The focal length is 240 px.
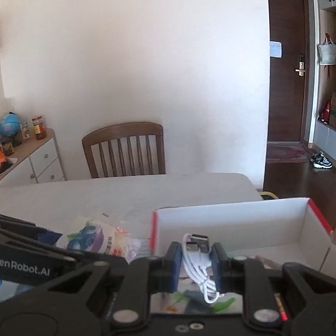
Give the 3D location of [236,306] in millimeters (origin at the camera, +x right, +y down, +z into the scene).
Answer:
(83, 174, 256)

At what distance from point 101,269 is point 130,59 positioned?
1.29 meters

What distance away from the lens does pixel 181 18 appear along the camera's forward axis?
3.567 feet

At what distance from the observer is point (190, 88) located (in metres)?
1.25

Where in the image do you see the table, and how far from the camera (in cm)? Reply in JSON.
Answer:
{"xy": [202, 190], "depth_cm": 64.3}

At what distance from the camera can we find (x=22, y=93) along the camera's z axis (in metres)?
1.27

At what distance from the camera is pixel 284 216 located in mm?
387

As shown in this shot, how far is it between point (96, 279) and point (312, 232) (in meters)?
0.39

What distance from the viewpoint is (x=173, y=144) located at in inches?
54.82

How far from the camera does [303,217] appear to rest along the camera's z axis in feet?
1.26

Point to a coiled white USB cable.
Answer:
[198,262]

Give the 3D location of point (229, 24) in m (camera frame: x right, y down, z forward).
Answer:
(0.297, -0.777, 1.083)

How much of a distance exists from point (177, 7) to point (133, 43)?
0.31 meters

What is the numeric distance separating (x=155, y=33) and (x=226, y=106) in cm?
56.4

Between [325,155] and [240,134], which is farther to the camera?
[325,155]

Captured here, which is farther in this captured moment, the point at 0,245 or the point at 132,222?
the point at 132,222

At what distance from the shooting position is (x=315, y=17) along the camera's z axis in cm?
205.8

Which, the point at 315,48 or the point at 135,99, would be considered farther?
the point at 315,48

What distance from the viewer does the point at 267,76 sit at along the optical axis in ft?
3.90
